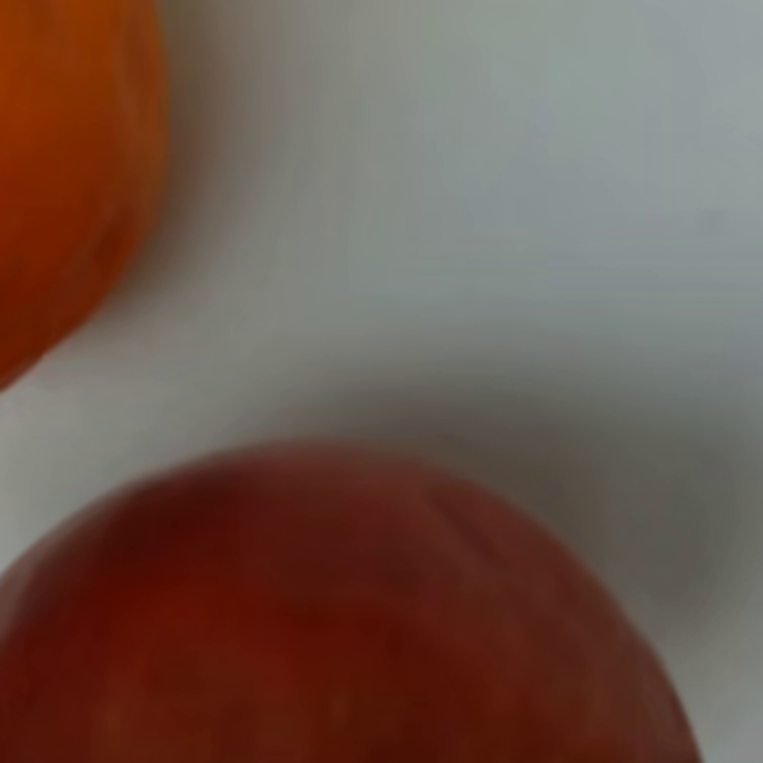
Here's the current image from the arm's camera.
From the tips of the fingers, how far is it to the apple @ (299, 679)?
It measures 3.7 cm.
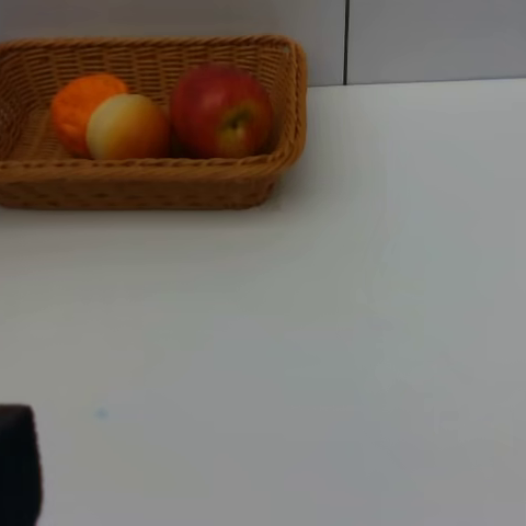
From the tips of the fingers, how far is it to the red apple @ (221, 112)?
It measures 43.7 cm.
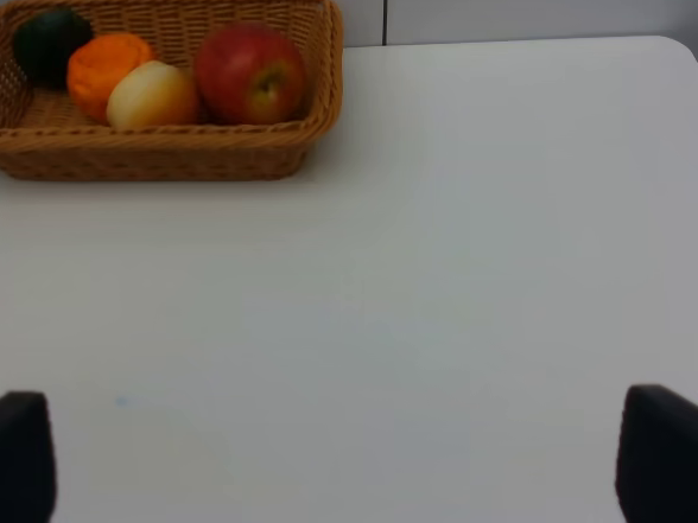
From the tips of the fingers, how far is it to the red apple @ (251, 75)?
It measures 43.7 cm.
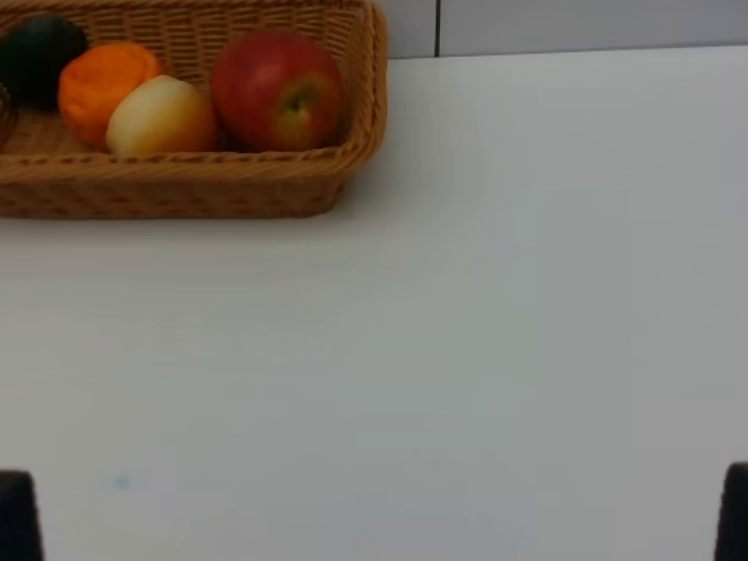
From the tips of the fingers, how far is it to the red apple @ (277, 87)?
It measures 43.8 cm.
